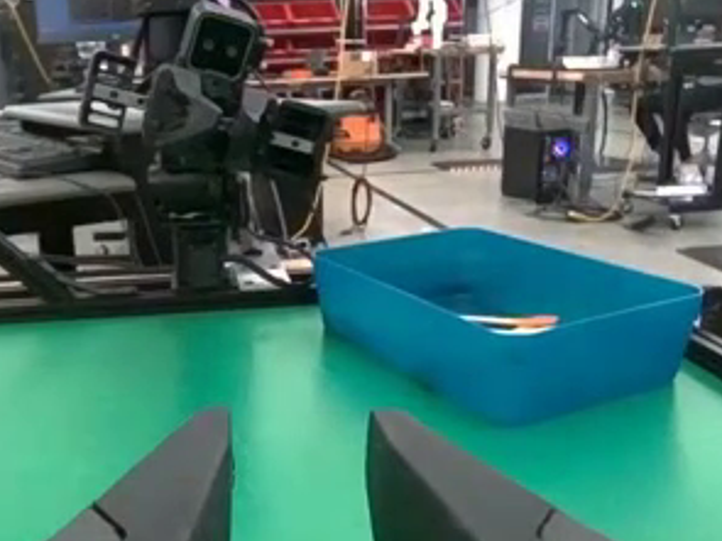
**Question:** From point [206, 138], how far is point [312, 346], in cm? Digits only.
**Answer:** 20.3

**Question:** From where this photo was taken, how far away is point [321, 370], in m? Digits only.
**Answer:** 0.631

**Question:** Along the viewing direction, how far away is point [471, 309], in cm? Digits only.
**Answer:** 78.1

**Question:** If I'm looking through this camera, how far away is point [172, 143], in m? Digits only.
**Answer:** 0.566

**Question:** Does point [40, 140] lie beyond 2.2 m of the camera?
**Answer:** No

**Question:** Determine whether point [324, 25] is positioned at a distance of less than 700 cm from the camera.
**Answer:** Yes

